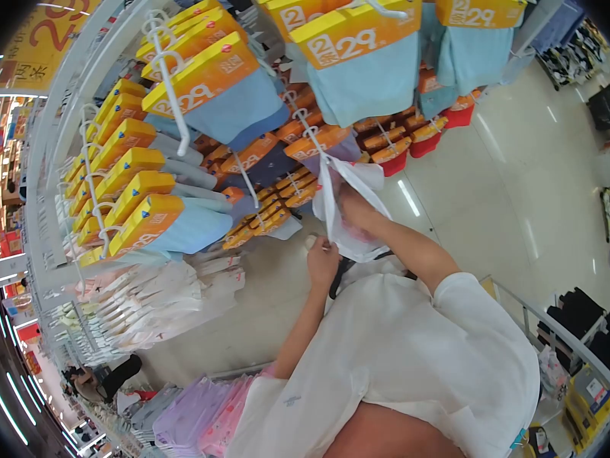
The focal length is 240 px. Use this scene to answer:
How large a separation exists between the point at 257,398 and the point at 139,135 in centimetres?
45.4

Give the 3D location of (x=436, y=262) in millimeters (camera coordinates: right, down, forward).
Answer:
(235, 58, 371)

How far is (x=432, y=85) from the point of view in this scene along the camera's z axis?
370 mm

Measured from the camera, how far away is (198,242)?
14.72 inches

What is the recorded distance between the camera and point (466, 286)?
0.919ft

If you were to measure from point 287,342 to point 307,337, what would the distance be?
4.3 cm

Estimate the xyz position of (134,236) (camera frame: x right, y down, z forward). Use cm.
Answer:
(-22.6, 0.8, 25.0)

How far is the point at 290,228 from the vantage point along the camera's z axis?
0.88 m

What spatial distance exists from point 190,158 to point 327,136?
0.26 m

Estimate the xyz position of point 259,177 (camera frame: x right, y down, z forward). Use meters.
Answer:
(-0.122, -0.138, 0.616)

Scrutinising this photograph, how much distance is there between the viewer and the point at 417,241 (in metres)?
0.41

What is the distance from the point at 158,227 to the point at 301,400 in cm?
29.0

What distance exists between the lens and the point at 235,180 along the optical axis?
596 mm

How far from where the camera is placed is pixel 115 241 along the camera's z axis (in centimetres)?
25.0

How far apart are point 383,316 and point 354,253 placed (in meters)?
0.26

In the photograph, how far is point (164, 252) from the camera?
1.201ft

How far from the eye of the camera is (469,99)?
565 mm

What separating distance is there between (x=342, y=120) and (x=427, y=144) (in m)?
0.63
